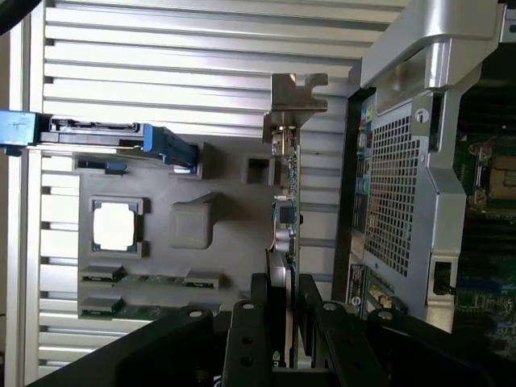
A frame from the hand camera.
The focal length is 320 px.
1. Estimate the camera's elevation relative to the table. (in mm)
352 mm
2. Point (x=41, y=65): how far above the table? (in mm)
0 mm
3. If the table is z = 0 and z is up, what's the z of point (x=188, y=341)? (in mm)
261 mm
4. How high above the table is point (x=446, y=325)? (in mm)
170 mm
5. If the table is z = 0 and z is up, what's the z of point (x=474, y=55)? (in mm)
167 mm
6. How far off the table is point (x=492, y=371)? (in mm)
280 mm
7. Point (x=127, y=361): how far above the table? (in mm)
277 mm
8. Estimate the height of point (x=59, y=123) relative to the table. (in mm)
160 mm
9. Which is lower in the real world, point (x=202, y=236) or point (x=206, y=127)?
point (x=206, y=127)
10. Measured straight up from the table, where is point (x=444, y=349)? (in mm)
270 mm
